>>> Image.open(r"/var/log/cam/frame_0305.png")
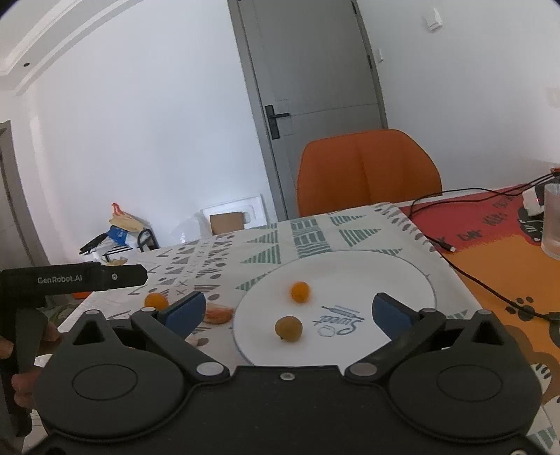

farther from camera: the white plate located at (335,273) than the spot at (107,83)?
no

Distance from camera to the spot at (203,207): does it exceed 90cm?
yes

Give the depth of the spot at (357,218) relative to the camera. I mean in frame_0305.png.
Depth: 53.5cm.

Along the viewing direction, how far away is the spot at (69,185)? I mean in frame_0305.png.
Roughly 173.9cm.

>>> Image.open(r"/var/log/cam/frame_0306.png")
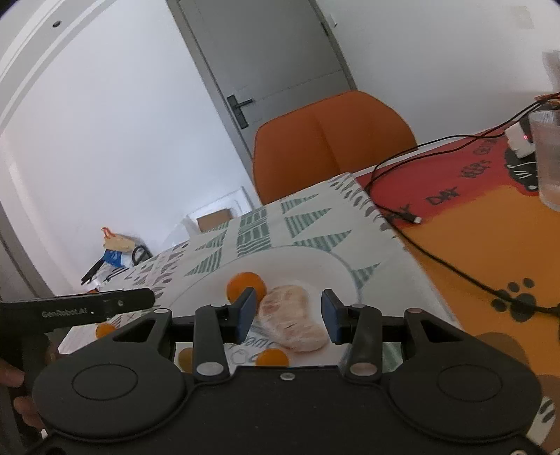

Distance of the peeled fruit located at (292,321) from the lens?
Approximately 20.4cm.

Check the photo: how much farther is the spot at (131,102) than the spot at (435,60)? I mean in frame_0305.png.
71.6cm farther.

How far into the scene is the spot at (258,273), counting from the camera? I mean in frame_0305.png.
41.1cm, roughly.

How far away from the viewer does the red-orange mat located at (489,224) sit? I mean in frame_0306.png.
22.1cm from the camera.

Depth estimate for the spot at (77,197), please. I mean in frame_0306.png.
Depth: 166.5cm.

